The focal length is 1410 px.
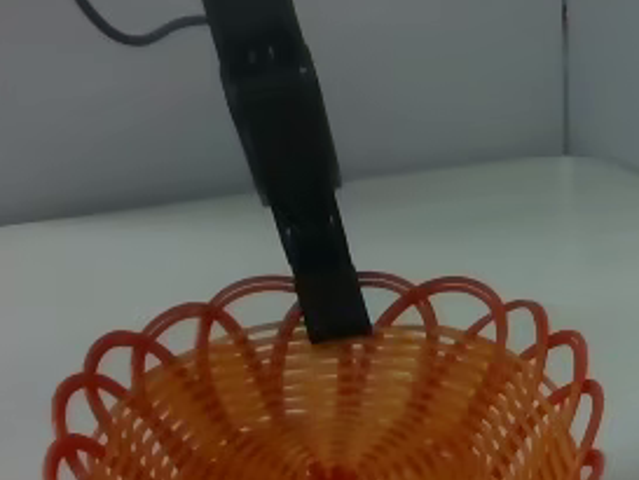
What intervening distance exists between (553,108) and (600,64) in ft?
0.19

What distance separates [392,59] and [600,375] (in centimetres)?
40.7

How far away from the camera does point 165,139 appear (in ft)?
2.90

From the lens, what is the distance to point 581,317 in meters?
0.63

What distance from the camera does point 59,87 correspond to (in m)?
0.85

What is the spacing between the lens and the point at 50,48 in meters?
0.85

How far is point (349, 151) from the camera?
0.92 m

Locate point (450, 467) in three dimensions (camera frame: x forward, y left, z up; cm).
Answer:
(40.5, -3.7, -6.5)

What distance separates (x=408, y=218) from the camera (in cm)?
81.6

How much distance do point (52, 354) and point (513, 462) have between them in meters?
0.28

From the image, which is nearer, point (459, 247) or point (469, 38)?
point (459, 247)

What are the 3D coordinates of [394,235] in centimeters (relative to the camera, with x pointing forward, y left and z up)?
(78.2, -4.1, 0.3)

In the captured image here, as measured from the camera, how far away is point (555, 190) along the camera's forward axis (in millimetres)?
870

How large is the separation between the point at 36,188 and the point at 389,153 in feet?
0.73

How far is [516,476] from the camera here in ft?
1.28

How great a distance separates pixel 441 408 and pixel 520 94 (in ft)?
1.86

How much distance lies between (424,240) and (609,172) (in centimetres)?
19.8

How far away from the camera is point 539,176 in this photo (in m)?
0.91

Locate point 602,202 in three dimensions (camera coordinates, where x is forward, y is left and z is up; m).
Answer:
(0.836, -0.169, 0.023)
